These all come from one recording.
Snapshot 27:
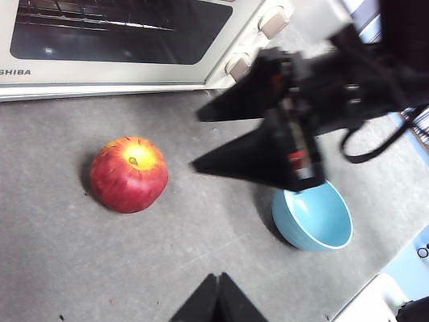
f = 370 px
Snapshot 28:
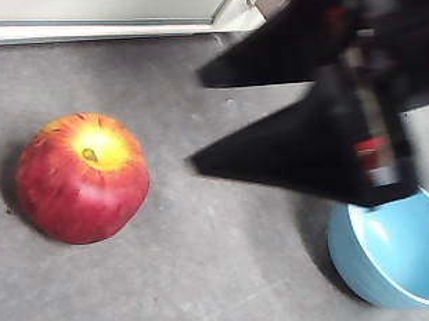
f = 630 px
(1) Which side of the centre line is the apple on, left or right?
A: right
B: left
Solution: B
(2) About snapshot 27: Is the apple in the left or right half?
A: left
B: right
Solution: A
